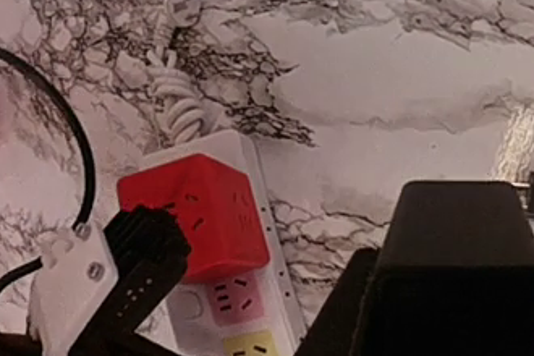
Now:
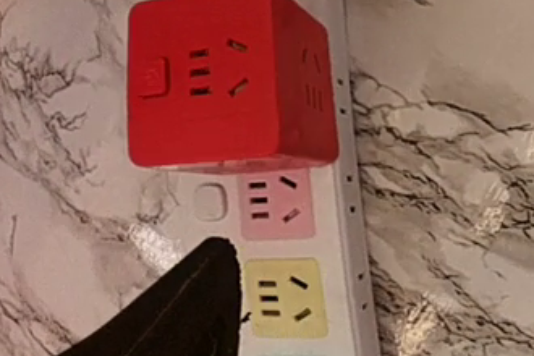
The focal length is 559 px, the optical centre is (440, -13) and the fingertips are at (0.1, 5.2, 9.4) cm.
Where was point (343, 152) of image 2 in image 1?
[273, 257]
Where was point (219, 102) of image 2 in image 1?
[186, 237]
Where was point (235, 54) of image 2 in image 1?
[191, 203]
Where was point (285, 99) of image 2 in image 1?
[228, 228]
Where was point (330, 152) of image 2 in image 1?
[264, 258]
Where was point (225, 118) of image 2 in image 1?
[192, 247]
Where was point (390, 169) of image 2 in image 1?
[309, 263]
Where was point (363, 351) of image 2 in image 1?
out of view
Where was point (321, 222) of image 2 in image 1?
[267, 305]
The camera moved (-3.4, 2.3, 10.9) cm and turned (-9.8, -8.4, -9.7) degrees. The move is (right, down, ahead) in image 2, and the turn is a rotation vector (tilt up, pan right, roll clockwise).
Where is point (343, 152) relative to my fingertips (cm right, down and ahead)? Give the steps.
Match in image 1: (273, 257)
Lens distortion: too large to triangulate
Depth: about 22.0 cm
Right of the camera: about -3.9 cm
Down from the camera: about 6.8 cm
Offset = (right, down, depth) - fingertips = (-3.9, 6.8, 22.0) - (0.1, 5.2, 9.4) = (-4.0, 1.6, 12.6) cm
Is that point where the fingertips would close? no
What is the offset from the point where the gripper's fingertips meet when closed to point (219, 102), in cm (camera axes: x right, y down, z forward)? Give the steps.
Match in image 1: (186, 237)
Lens distortion: too large to triangulate
Depth: about 16.5 cm
Right of the camera: about -7.0 cm
Down from the camera: about 3.6 cm
Offset = (right, down, depth) - fingertips = (-7.0, 3.6, 16.5) - (0.1, 5.2, 9.4) = (-7.1, -1.6, 7.1) cm
Is that point where the fingertips would close? no
